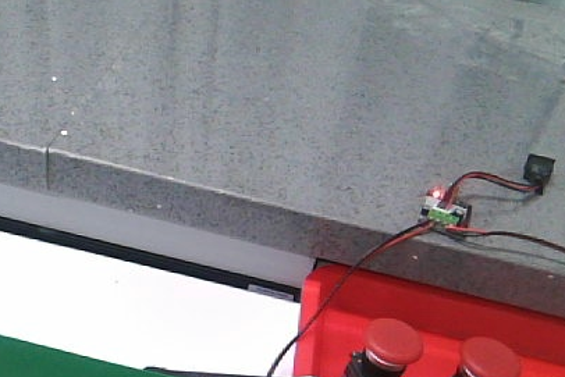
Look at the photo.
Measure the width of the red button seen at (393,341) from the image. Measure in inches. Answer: 1.4 inches.
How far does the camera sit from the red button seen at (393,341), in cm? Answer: 43.4 centimetres.
